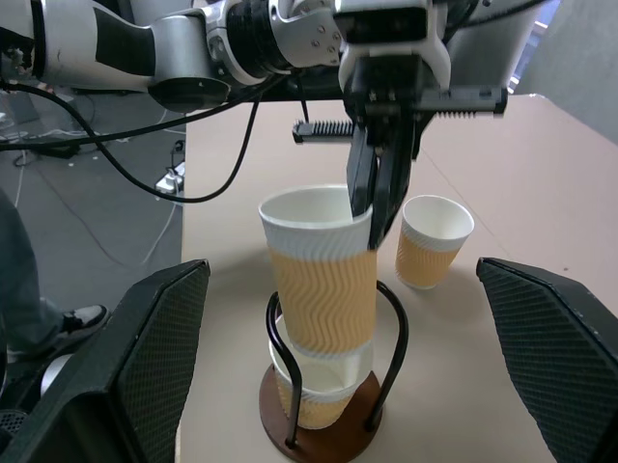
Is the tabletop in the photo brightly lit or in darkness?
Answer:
Brightly lit
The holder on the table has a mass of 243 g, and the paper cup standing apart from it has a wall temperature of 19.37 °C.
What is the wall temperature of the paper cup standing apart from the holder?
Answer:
Its wall temperature is 19.37 °C.
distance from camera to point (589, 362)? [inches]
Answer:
2.5 in.
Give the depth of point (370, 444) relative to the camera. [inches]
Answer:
11.7 in.
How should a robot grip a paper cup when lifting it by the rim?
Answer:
Pinch the rim gently so the thin wall doesn't crush or bend.
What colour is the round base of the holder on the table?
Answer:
Reddish brown
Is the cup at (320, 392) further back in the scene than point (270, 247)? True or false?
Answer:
True.
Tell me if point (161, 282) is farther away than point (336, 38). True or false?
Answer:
False.
